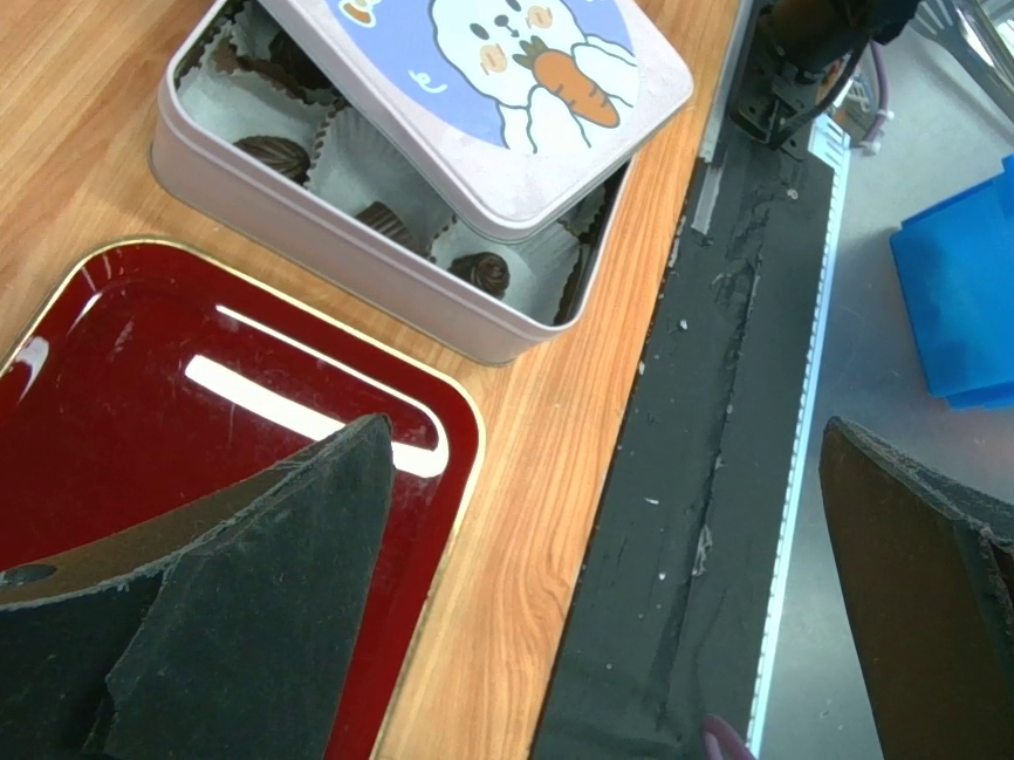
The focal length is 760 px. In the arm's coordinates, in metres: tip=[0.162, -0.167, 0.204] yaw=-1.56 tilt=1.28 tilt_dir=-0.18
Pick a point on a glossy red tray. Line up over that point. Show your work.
Glossy red tray: pixel (175, 377)
Spot straight below the gripper: (346, 535)
Error right in the picture ≈ -0.072 m
Error up in the picture ≈ 0.053 m
Picture right, in the arm's axes = (cos(yaw), sin(yaw)) = (cos(-1.56), sin(-1.56)) = (0.011, -1.000)
Picture up, in the arm's axes = (-sin(yaw), cos(yaw)) = (1.000, 0.011)
Move = error right × picture right + error up × picture up = -0.072 × (0.011, -1.000) + 0.053 × (1.000, 0.011) = (0.052, 0.073) m
Goal = tip + move = (0.162, -0.167) + (0.052, 0.073) = (0.214, -0.094) m
Distance to move = √(0.052² + 0.073²) = 0.090 m
Lined up to begin with (within 0.02 m)? 0.090 ≥ 0.02, so no
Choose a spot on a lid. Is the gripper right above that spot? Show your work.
Lid: pixel (461, 18)
Spot straight below the gripper: (346, 535)
Error right in the picture ≈ 0.001 m
Error up in the picture ≈ 0.206 m
Picture right, in the arm's axes = (cos(yaw), sin(yaw)) = (cos(-1.56), sin(-1.56)) = (0.011, -1.000)
Picture up, in the arm's axes = (-sin(yaw), cos(yaw)) = (1.000, 0.011)
Move = error right × picture right + error up × picture up = 0.001 × (0.011, -1.000) + 0.206 × (1.000, 0.011) = (0.206, 0.001) m
Goal = tip + move = (0.162, -0.167) + (0.206, 0.001) = (0.368, -0.166) m
Distance to move = √(0.206² + 0.001²) = 0.206 m
Lined up (within 0.02 m)? 0.206 ≥ 0.02, so no
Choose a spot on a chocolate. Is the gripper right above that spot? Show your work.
Chocolate: pixel (482, 264)
Spot straight below the gripper: (346, 535)
Error right in the picture ≈ 0.040 m
Error up in the picture ≈ 0.124 m
Picture right, in the arm's axes = (cos(yaw), sin(yaw)) = (cos(-1.56), sin(-1.56)) = (0.011, -1.000)
Picture up, in the arm's axes = (-sin(yaw), cos(yaw)) = (1.000, 0.011)
Move = error right × picture right + error up × picture up = 0.040 × (0.011, -1.000) + 0.124 × (1.000, 0.011) = (0.124, -0.039) m
Goal = tip + move = (0.162, -0.167) + (0.124, -0.039) = (0.286, -0.206) m
Distance to move = √(0.124² + (-0.039)²) = 0.130 m
Lined up (within 0.02 m)? 0.130 ≥ 0.02, so no
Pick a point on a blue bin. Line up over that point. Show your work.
Blue bin: pixel (1002, 354)
Spot straight below the gripper: (346, 535)
Error right in the picture ≈ 0.399 m
Error up in the picture ≈ 0.140 m
Picture right, in the arm's axes = (cos(yaw), sin(yaw)) = (cos(-1.56), sin(-1.56)) = (0.011, -1.000)
Picture up, in the arm's axes = (-sin(yaw), cos(yaw)) = (1.000, 0.011)
Move = error right × picture right + error up × picture up = 0.399 × (0.011, -1.000) + 0.140 × (1.000, 0.011) = (0.144, -0.397) m
Goal = tip + move = (0.162, -0.167) + (0.144, -0.397) = (0.306, -0.564) m
Distance to move = √(0.144² + (-0.397)²) = 0.422 m
Lined up to begin with (within 0.02 m)? 0.422 ≥ 0.02, so no
